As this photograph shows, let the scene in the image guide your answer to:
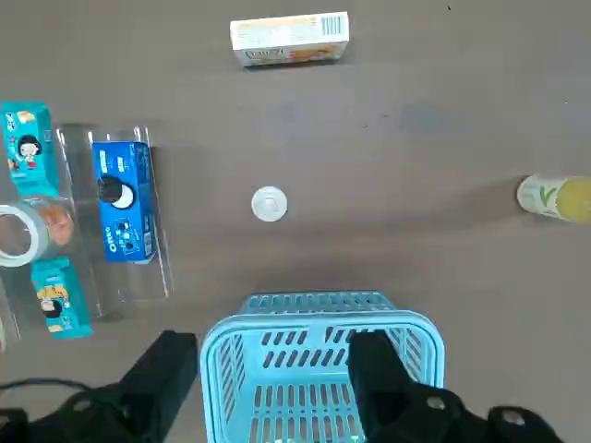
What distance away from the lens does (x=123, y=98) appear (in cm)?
57.0

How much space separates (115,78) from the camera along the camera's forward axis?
56.5 cm

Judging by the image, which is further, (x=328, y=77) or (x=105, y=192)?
(x=328, y=77)

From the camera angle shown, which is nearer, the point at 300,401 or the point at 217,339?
the point at 217,339

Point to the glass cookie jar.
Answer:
(18, 235)

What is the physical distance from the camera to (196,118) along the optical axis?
0.578m

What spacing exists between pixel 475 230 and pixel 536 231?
0.110 meters

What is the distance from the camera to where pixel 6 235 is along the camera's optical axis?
436 mm

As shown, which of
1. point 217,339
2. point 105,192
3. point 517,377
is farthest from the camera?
point 517,377

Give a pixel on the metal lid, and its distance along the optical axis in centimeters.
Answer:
[269, 205], 60.5 centimeters

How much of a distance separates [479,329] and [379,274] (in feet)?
0.717

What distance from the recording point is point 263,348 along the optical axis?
653 millimetres

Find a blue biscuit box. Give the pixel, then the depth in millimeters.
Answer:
(123, 214), 520 millimeters

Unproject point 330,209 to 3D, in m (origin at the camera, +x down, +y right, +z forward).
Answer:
(-0.026, 0.054, 0.609)

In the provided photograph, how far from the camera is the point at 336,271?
62.9 centimetres

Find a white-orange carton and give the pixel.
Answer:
(289, 39)

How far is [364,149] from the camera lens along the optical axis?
591 millimetres

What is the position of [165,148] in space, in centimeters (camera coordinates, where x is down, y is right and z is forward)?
(-12.7, -21.8, 58.6)

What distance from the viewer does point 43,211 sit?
1.499ft

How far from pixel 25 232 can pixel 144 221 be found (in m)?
0.145

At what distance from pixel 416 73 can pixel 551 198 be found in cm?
27.9

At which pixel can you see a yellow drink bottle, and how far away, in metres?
(553, 197), 0.515 metres
